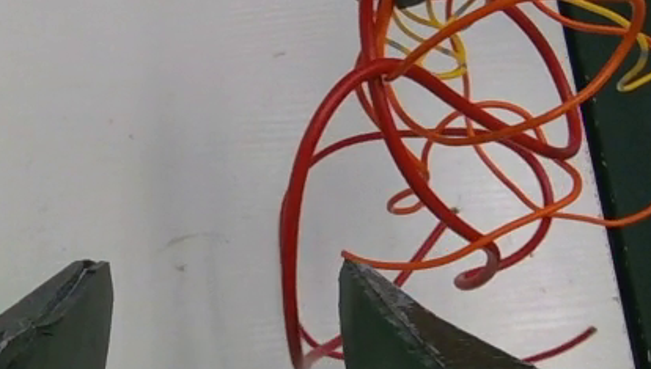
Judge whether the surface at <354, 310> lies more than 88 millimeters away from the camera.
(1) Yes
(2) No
(1) Yes

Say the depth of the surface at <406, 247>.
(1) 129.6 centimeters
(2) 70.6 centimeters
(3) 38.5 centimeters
(3) 38.5 centimeters

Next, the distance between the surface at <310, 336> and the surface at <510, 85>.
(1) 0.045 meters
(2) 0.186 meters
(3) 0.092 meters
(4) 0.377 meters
(2) 0.186 meters

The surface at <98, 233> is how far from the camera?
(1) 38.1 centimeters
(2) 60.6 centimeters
(1) 38.1 centimeters

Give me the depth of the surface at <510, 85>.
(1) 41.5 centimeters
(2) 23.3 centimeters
(1) 41.5 centimeters

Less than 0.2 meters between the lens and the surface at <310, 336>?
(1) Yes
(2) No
(2) No

